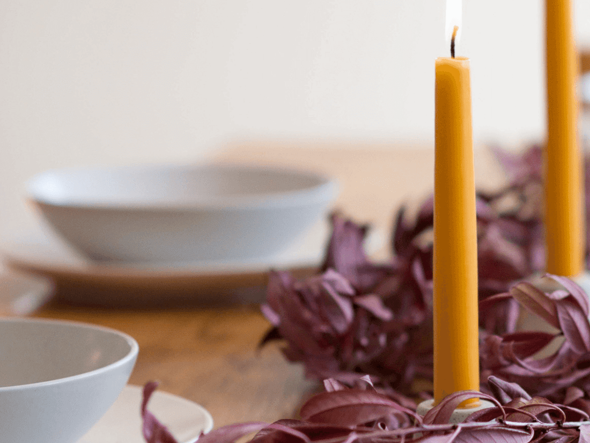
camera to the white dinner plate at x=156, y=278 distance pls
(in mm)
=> 1587 mm from the camera.
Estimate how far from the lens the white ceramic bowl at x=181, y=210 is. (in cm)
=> About 159 cm from the camera.
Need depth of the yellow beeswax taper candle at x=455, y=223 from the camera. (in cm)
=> That's 110 cm.
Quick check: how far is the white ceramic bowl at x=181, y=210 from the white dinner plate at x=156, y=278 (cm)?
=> They're about 6 cm apart.
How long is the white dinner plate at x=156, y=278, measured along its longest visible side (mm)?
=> Estimated 250 mm.
